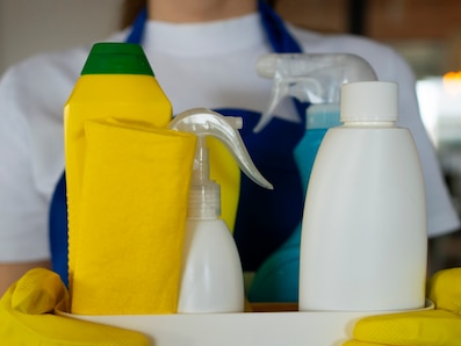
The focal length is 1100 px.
How far off is the spray nozzle at pixel x=309, y=78 from whoever took this picture? Round it.
81 centimetres
i need the depth for the cleaning supply at pixel x=124, y=187
Round it.
71 centimetres
Report the point-to-point distance between the spray nozzle at pixel x=309, y=78 and the white bottle with cap at pixel x=364, y=211. Round it.
14 centimetres
depth from camera for the white bottle with cap at pixel x=364, y=211
Round it.
71 centimetres
At what distance from the camera does the surface at x=91, y=229 appear? Round it.
71 centimetres
Can you tell how far the surface at x=390, y=285 is from the camera? Round it.
72 centimetres
